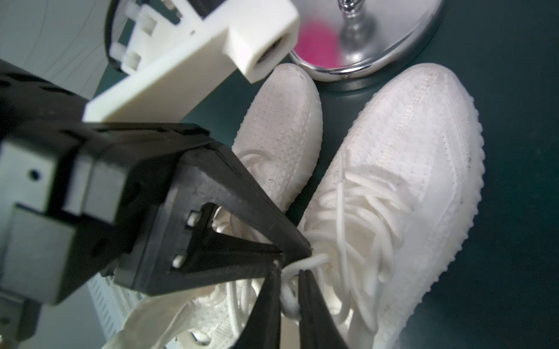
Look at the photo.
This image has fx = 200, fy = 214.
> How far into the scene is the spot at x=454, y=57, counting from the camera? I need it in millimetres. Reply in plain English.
The camera sees the spot at x=454, y=57 at a depth of 161 millimetres.
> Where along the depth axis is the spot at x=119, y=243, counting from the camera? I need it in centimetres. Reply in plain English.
The spot at x=119, y=243 lies at roughly 7.3 centimetres from the camera.
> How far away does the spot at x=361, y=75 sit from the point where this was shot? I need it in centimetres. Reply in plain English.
The spot at x=361, y=75 has a depth from the camera of 18.1 centimetres.
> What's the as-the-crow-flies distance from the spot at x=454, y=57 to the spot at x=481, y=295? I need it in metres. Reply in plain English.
The real-world distance between the spot at x=454, y=57 and the spot at x=481, y=295 is approximately 0.168 metres.
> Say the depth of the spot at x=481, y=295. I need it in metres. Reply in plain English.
In camera coordinates, the spot at x=481, y=295 has a depth of 0.130 metres.
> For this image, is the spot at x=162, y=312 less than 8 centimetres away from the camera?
No.
